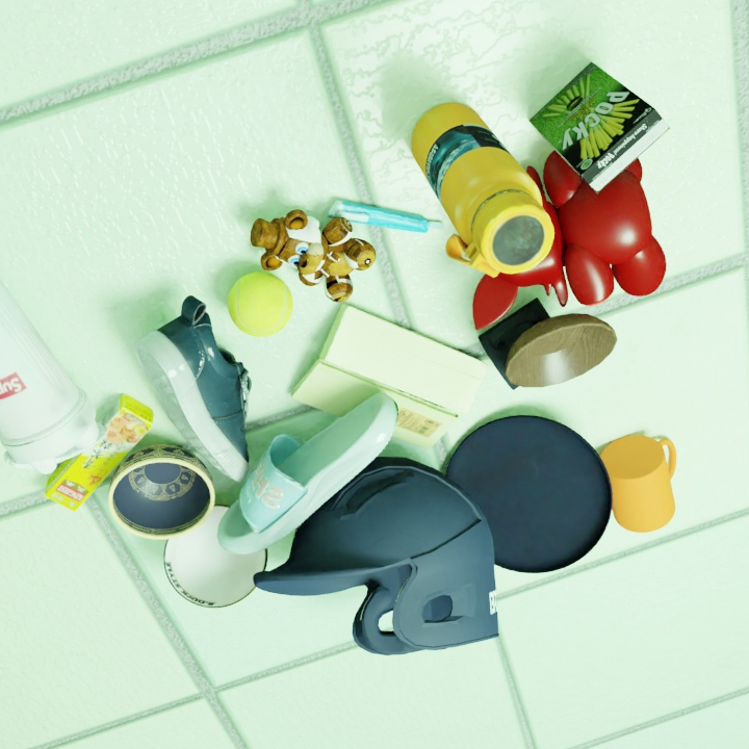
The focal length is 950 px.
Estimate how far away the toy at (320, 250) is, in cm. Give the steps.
Opposite edges: (256, 219), (367, 269)
Physical span across the view ≈ 11.9 cm
Span in pixels = sqrt((367 - 256)^2 + (269 - 219)^2) = 122 px
Depth = focal length * physical span / span in pixels = 950 * 11.9 / 122 = 92.7 cm
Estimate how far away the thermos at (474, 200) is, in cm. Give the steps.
Opposite edges: (448, 102), (509, 275)
Physical span across the view ≈ 16.2 cm
Span in pixels = sqrt((509 - 448)^2 + (275 - 102)^2) = 183 px
Depth = focal length * physical span / span in pixels = 950 * 16.2 / 183 = 84.1 cm
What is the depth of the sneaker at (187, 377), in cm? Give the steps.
Opposite edges: (149, 332), (242, 480)
Physical span across the view ≈ 18.2 cm
Span in pixels = sqrt((242 - 149)^2 + (480 - 332)^2) = 175 px
Depth = focal length * physical span / span in pixels = 950 * 18.2 / 175 = 98.8 cm
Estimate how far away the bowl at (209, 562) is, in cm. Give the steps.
Opposite edges: (184, 532), (243, 599)
Physical span across the view ≈ 10.4 cm
Span in pixels = sqrt((243 - 184)^2 + (599 - 532)^2) = 89 px
Depth = focal length * physical span / span in pixels = 950 * 10.4 / 89 = 111.0 cm
